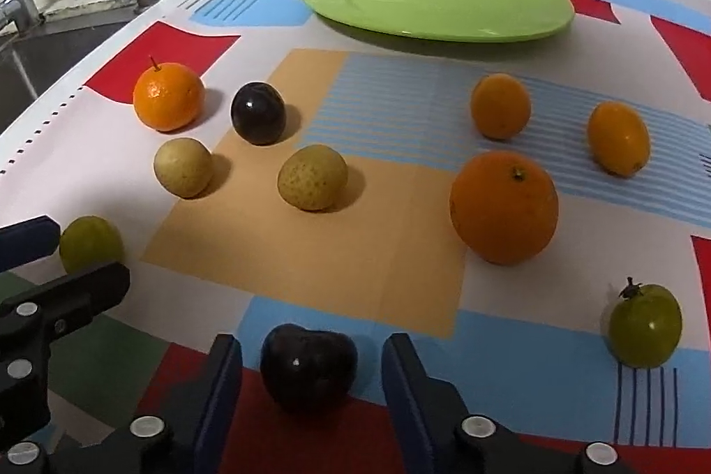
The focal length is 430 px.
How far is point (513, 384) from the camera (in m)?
0.120
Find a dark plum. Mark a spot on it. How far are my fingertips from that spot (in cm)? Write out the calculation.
Where the fingertips would meet: at (314, 348), depth ≈ 12.9 cm
Dark plum: at (308, 366), depth ≈ 11.3 cm
Forward = object depth - fingertip depth = 11.3 - 12.9 = -1.6 cm
Right of the fingertips ≈ -0.2 cm
Down from the fingertips ≈ 0.0 cm
Distance = sqrt(forward^2 + right^2 + down^2) = sqrt((-1.6)^2 + (-0.2)^2 + 0.0^2) = 1.6 cm
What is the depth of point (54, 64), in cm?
45.6
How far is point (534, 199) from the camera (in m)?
0.128
